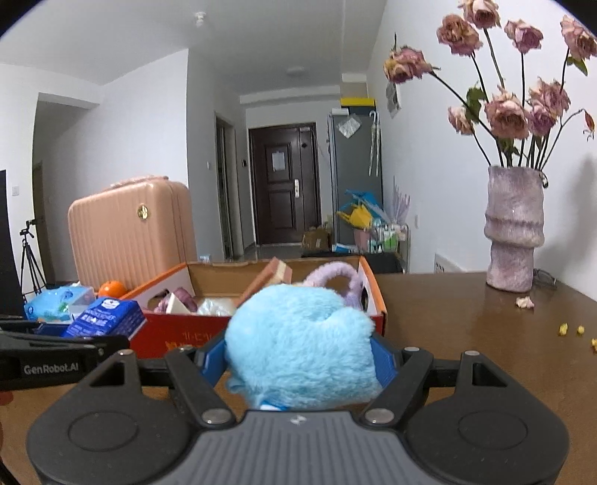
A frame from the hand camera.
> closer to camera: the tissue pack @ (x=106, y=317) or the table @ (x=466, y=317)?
The tissue pack.
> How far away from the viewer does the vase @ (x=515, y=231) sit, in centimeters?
Approximately 38.8cm.
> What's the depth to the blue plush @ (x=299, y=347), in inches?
Approximately 4.6in.
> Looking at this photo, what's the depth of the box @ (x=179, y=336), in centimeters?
Approximately 27.6cm.
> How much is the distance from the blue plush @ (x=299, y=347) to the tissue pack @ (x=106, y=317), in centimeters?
Approximately 16.0cm.
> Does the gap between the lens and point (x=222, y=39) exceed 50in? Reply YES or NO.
YES.
